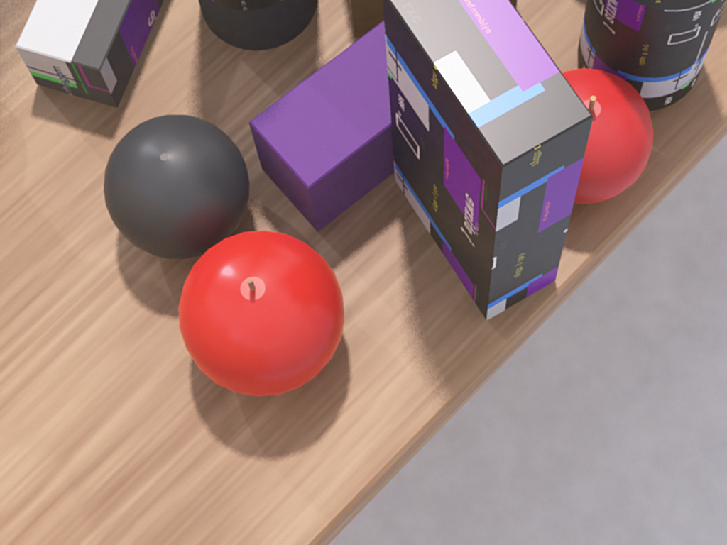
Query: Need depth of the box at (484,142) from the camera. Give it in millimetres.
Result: 511
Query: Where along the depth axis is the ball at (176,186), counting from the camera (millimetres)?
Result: 633
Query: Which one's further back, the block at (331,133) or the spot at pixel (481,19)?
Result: block at (331,133)
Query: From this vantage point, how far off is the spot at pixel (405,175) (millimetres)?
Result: 670
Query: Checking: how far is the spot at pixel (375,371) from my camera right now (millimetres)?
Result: 667
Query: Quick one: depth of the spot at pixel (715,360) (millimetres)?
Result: 1587
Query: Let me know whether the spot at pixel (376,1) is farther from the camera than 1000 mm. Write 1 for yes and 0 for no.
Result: 0
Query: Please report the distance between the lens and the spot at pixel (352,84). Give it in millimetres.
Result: 657
